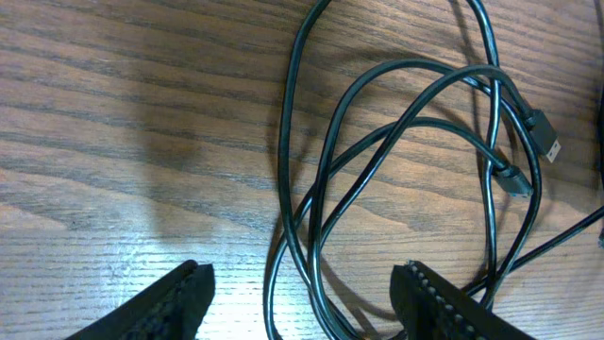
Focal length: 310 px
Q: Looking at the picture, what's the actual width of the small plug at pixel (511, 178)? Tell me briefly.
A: Around 13 mm, I'd say.
